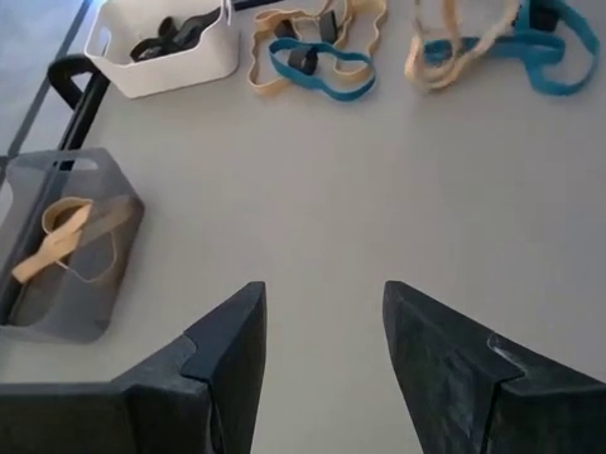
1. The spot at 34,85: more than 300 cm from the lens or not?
no
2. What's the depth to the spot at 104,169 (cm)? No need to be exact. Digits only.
41
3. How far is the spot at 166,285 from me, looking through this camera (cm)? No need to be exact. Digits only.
42
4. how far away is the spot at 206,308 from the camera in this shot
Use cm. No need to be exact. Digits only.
40
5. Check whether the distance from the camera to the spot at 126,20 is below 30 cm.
no
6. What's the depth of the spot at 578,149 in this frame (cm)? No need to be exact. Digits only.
40
